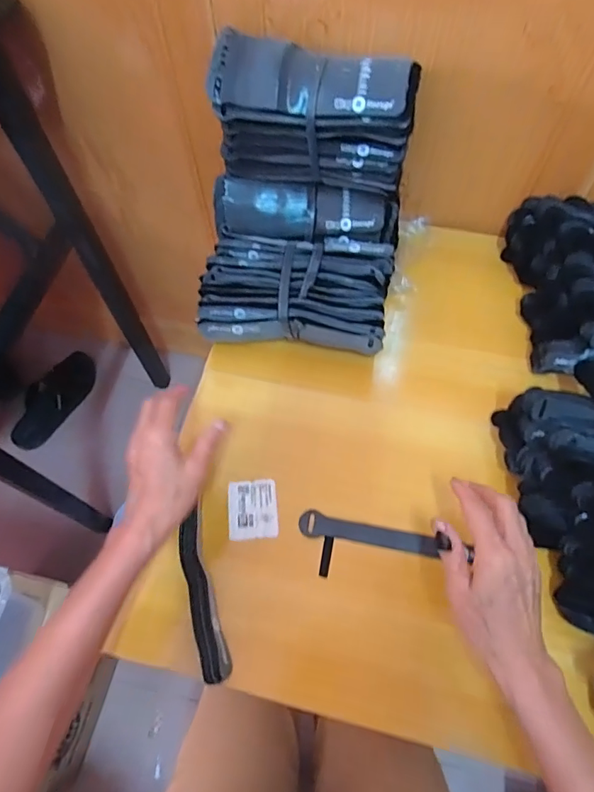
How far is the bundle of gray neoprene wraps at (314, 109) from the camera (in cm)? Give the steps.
Opposite edges: (206, 92), (413, 128)
Actual size ~ 22.9 cm
Size in pixels = sqrt((413 - 206)**2 + (128 - 92)**2) = 210 px
Focal length ~ 460 px
Distance from the camera = focal length * actual size / size in pixels = 460 * 22.9 / 210 = 50.2 cm
